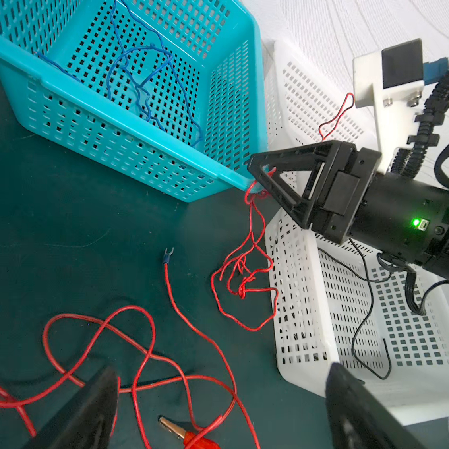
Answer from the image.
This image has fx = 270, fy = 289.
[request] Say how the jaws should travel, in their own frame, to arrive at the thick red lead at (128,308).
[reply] 8.0 cm left / 7.8 cm down / 12.5 cm forward.
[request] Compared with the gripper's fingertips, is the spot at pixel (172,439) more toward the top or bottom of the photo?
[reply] Bottom.
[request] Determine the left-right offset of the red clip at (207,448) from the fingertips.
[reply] 0.9 cm left.
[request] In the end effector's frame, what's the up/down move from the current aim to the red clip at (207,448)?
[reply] 17.0 cm down.
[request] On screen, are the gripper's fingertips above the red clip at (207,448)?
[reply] Yes.
